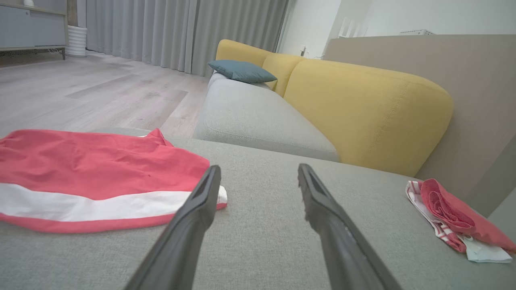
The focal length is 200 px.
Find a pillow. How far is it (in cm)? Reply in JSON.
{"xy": [244, 71], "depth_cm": 166.7}
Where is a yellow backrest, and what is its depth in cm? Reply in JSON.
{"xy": [379, 110], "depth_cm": 68.5}
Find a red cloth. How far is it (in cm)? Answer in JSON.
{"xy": [466, 222], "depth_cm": 33.8}
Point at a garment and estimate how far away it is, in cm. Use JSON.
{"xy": [88, 182], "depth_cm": 24.8}
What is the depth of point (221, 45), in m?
2.678
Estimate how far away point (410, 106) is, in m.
0.641
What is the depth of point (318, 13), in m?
2.008
